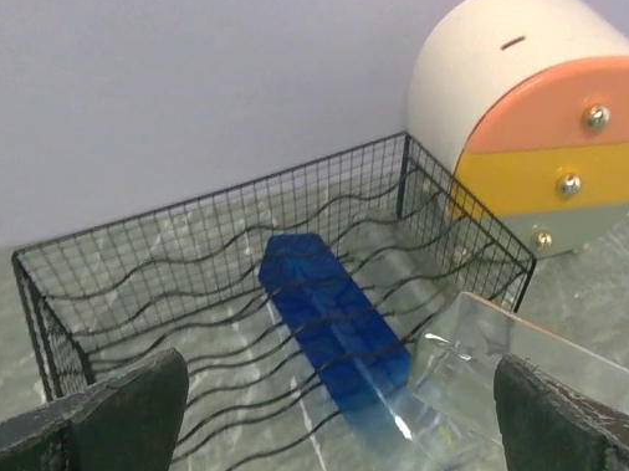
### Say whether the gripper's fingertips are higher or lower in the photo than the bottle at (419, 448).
higher

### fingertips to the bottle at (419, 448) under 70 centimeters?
yes

